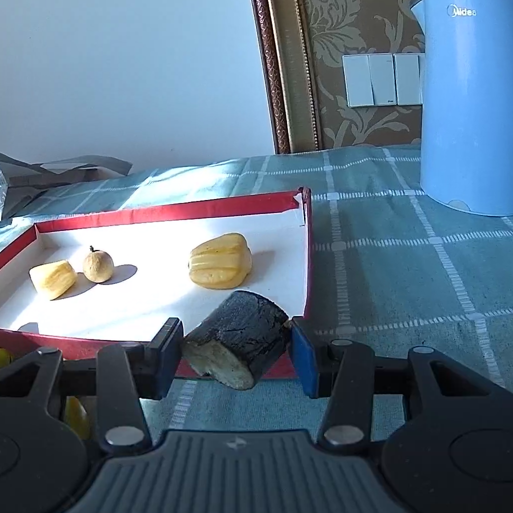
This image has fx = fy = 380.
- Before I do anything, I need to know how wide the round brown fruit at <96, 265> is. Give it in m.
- 0.029 metres
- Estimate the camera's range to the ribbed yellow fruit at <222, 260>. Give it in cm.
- 27.9 centimetres
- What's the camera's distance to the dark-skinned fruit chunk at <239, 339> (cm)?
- 11.8 centimetres
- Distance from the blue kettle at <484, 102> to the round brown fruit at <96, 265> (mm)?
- 385 millimetres
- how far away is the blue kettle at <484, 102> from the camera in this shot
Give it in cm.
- 27.8 centimetres
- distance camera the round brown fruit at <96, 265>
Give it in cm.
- 30.8 centimetres
